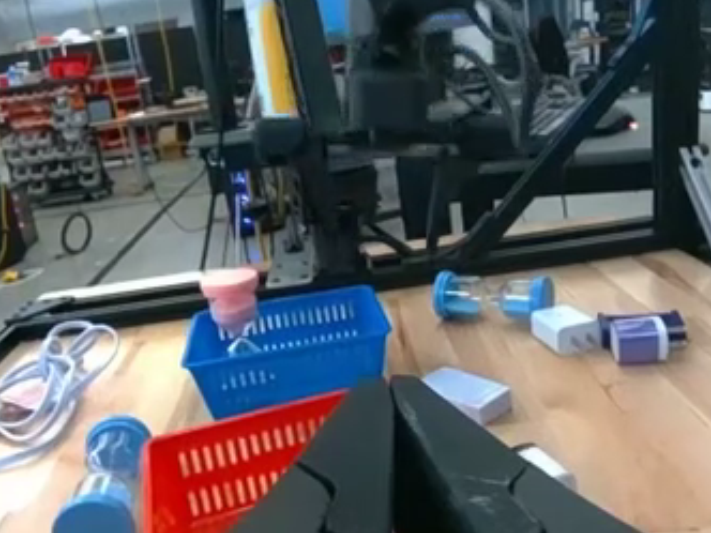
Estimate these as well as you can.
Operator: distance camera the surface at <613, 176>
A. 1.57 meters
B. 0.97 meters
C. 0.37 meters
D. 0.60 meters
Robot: B. 0.97 meters
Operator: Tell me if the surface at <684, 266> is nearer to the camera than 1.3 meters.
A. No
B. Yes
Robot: B. Yes
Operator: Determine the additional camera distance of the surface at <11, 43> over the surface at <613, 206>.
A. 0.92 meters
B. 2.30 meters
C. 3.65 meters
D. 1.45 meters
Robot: C. 3.65 meters
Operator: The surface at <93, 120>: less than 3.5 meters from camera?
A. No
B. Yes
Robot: A. No
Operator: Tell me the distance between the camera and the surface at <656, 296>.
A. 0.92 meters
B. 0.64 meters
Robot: B. 0.64 meters
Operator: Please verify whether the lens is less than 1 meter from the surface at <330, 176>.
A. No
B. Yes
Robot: B. Yes
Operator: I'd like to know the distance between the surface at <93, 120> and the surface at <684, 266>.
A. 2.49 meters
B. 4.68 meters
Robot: B. 4.68 meters
